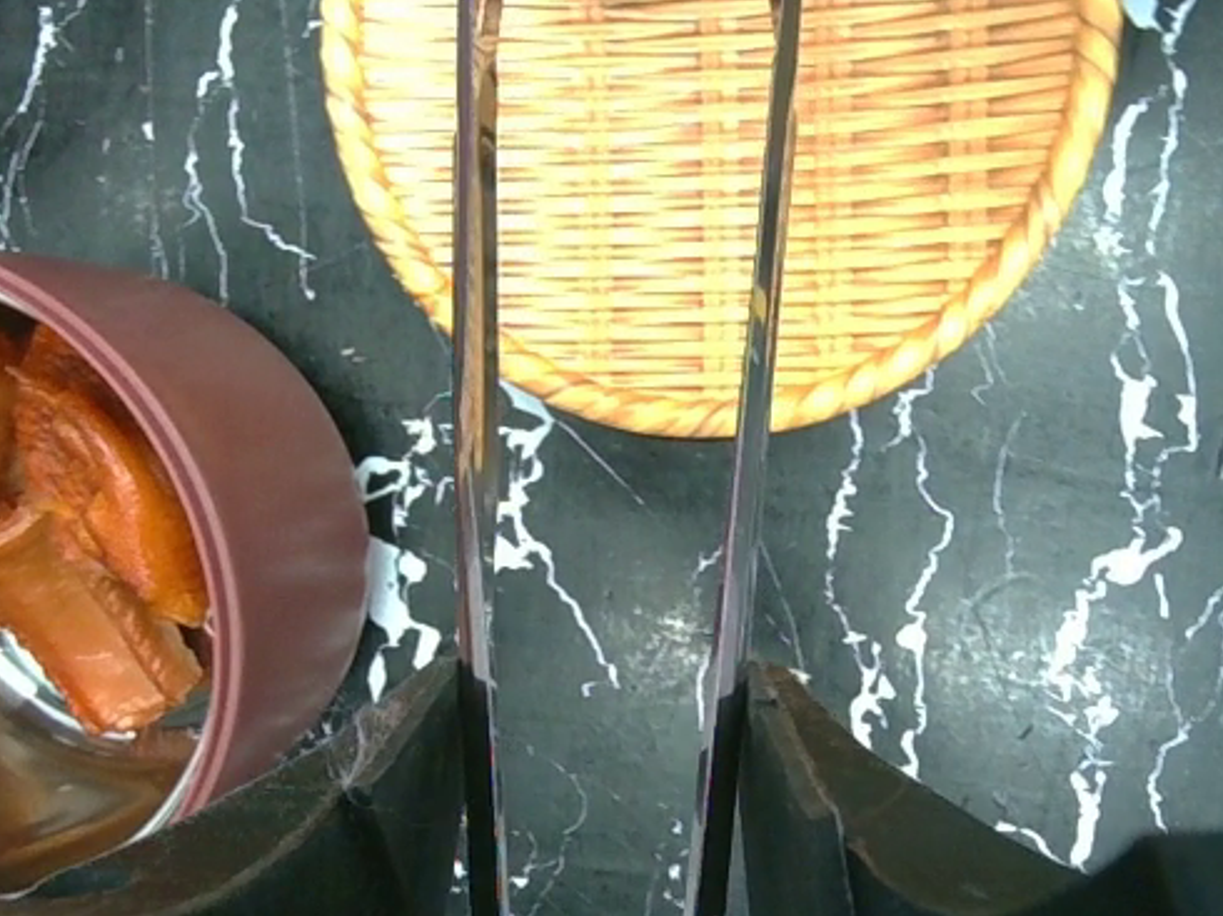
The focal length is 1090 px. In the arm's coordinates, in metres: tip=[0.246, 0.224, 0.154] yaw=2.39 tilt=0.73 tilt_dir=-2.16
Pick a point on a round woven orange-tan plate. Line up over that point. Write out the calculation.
Round woven orange-tan plate: pixel (959, 36)
Where the gripper would land: (696, 542)
Error right in the image ≈ 0.061 m
Error up in the image ≈ 0.119 m
Image right, in the arm's axes = (cos(yaw), sin(yaw)) = (cos(2.39), sin(2.39)) = (-0.731, 0.683)
Image up, in the arm's axes = (-sin(yaw), cos(yaw)) = (-0.683, -0.731)
Move = error right · image right + error up · image up = 0.061 · (-0.731, 0.683) + 0.119 · (-0.683, -0.731) = (-0.126, -0.045) m
Goal = tip + move = (0.246, 0.224) + (-0.126, -0.045) = (0.120, 0.179) m
Distance to move = √((-0.126)² + (-0.045)²) = 0.134 m
Lined up before moving (within 0.02 m)? 0.134 ≥ 0.02, so no
